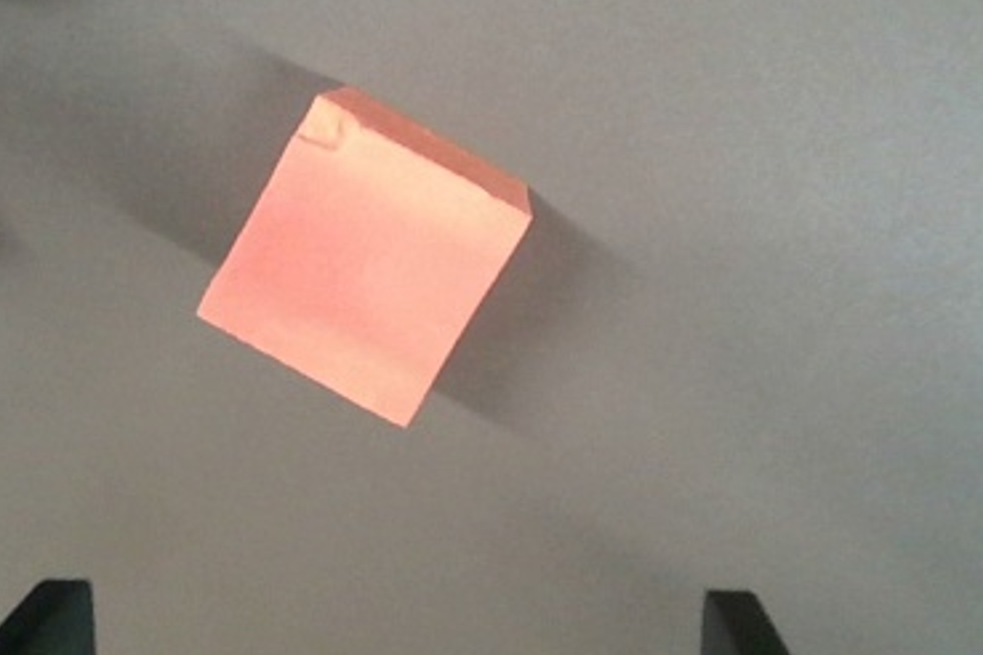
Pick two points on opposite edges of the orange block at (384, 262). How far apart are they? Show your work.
Physical size ≈ 5.8 cm
Endpoints: (261, 194), (473, 312)
Size in pixels = √((473 − 261)² + (312 − 194)²) = 243 px
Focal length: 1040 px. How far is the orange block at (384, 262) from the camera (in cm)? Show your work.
Depth = focal length × physical size ÷ size in pixels = 1040 × 5.8 ÷ 243 = 24.8 cm
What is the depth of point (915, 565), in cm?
32.0
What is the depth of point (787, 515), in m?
0.318
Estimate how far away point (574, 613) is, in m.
0.329
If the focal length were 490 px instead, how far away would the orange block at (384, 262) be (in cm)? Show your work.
Depth = focal length × physical size ÷ size in pixels = 490 × 5.8 ÷ 243 = 11.7 cm
